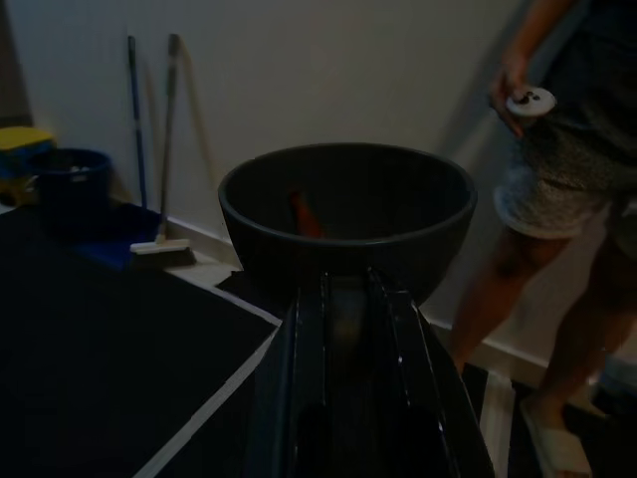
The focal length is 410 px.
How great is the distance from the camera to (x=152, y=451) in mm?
806

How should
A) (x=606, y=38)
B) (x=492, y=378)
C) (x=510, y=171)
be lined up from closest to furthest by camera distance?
(x=606, y=38)
(x=510, y=171)
(x=492, y=378)

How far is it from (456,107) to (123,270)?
1.10 metres

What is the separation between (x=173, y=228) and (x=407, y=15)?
1029 millimetres

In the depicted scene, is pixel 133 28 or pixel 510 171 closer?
pixel 510 171

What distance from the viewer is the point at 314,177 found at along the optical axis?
0.18 m

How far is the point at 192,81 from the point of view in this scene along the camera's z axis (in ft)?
3.84

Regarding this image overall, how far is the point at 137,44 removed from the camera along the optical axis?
1209 mm

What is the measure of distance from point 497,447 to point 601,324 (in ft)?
1.17

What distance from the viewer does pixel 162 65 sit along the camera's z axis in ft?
3.92

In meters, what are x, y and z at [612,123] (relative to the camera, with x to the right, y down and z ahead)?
(0.426, -0.165, 0.588)

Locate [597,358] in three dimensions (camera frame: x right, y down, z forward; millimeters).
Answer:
(567, 250, 823)

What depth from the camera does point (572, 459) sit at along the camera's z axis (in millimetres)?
864

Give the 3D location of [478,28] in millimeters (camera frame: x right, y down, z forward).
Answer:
(313, -415, 802)

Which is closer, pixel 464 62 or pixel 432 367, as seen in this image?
pixel 432 367

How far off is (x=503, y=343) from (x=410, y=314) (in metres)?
1.10

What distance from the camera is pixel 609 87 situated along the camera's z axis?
576mm

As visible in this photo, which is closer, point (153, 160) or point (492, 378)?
point (492, 378)

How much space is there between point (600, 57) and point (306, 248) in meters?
0.68

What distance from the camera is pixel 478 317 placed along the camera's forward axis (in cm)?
88.8

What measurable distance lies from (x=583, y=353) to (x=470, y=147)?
490 mm

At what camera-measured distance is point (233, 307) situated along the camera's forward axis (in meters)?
1.21

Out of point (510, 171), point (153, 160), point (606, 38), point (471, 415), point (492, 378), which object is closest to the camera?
point (471, 415)
